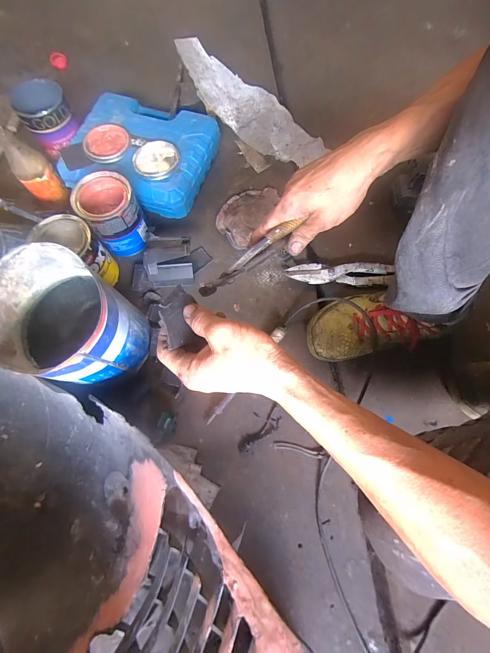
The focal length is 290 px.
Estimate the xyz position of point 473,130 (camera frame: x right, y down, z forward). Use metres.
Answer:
(0.151, -0.131, 0.192)

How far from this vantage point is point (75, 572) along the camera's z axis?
1.322 ft

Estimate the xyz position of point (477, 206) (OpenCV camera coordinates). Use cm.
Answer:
(19.0, -9.9, 23.8)

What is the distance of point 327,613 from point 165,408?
14.51 inches

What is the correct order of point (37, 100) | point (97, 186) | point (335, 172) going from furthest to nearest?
point (37, 100)
point (97, 186)
point (335, 172)

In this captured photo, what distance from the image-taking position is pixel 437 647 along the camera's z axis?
406 mm

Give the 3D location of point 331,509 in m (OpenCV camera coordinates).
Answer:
(0.132, 0.281, 0.459)

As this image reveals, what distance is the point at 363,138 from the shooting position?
0.884 feet

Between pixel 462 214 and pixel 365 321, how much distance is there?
0.807 feet

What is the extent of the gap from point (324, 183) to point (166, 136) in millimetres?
461

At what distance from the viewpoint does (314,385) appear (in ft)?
0.79

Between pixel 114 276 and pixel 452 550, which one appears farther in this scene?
pixel 114 276

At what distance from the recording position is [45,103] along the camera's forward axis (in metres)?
0.57

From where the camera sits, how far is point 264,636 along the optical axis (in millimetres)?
219

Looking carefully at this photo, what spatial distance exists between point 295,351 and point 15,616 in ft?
1.71

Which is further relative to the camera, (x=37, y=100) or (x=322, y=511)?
(x=37, y=100)

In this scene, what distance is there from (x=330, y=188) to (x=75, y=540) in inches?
22.18

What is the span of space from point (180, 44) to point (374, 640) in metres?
1.11

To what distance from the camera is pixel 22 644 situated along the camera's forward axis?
1.154ft

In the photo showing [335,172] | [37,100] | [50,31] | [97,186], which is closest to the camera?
[335,172]

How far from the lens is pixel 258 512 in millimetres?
454

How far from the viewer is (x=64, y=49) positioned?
0.86 metres

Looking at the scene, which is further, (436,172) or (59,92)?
(59,92)
